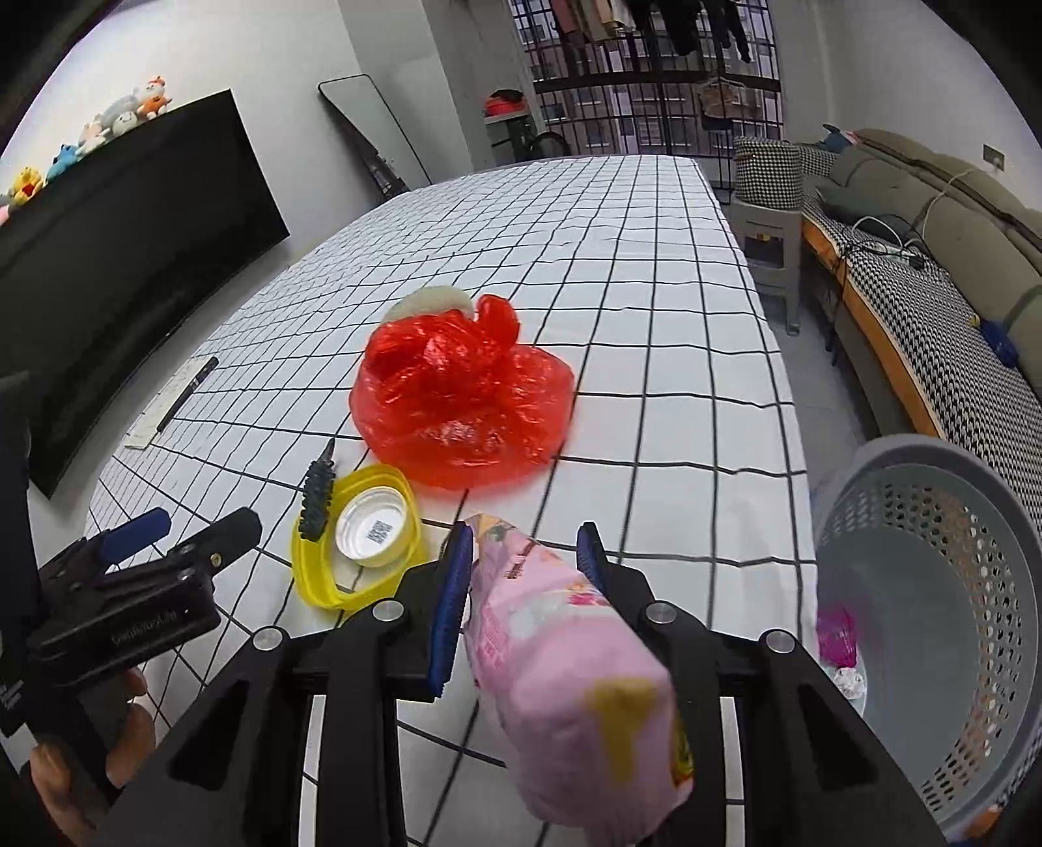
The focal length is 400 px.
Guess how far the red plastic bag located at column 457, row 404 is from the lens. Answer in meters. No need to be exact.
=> Roughly 0.18 meters.
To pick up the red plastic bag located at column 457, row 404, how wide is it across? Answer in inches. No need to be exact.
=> It's about 4 inches across.
